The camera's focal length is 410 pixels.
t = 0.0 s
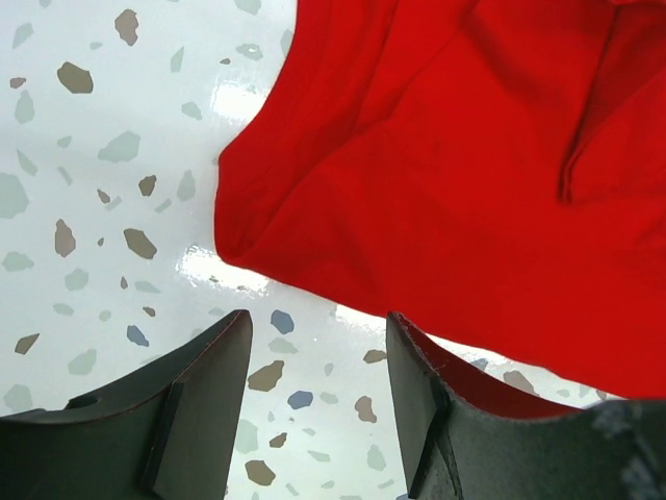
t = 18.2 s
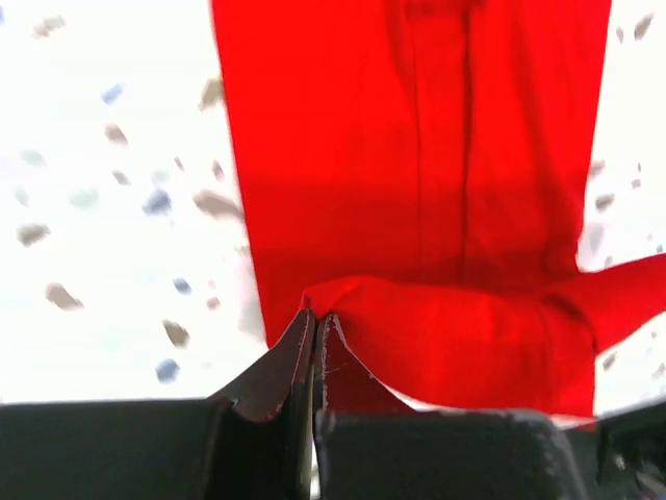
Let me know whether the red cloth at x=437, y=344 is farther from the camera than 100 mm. yes
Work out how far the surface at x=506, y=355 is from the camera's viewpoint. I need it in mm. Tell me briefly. Estimated at 201 mm.
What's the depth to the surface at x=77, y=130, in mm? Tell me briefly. Looks like 196 mm.
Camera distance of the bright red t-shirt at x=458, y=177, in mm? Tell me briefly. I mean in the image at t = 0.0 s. Somewhere near 215 mm.
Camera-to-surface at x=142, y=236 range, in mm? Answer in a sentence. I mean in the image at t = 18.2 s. The camera is 220 mm from the surface at x=142, y=236.
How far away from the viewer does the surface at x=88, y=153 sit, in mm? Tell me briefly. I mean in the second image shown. Close to 200 mm.
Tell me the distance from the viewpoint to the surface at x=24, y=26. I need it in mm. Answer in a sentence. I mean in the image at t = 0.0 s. The camera is 207 mm from the surface at x=24, y=26.
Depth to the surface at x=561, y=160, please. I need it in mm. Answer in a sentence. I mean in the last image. Its depth is about 276 mm.
